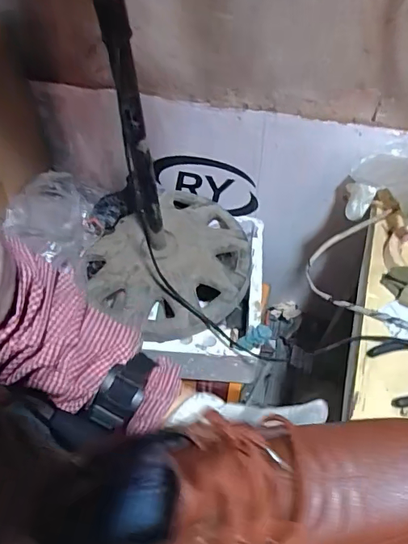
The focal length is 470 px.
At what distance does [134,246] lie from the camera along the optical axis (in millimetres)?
761

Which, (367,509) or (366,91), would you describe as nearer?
(367,509)

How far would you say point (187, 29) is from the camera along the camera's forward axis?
2.193 ft

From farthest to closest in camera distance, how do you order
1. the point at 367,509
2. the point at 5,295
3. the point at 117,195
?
the point at 117,195
the point at 5,295
the point at 367,509

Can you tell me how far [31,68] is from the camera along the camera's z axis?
0.78 m

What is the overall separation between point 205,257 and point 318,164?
0.764ft

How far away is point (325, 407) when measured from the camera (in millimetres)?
347

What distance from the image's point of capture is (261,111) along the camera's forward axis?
0.73m

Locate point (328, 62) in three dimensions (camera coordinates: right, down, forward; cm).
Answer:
(16.8, -27.7, 66.7)

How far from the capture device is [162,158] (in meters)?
0.83

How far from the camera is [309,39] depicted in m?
0.65

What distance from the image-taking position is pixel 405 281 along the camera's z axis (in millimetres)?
563

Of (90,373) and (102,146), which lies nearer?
(90,373)

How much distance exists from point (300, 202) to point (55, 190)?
1.325 ft

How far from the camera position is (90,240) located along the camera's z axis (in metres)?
0.78

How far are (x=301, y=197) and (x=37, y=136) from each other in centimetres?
48.1

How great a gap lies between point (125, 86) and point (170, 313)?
0.32 metres

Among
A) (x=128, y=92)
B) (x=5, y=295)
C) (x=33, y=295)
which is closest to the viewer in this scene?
(x=5, y=295)

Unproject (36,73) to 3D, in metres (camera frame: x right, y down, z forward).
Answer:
(-0.264, -0.308, 0.783)

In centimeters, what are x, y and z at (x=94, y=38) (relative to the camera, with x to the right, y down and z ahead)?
(-15.9, -33.2, 72.3)

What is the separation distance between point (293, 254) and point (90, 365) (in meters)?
0.61

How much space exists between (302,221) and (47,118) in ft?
1.57
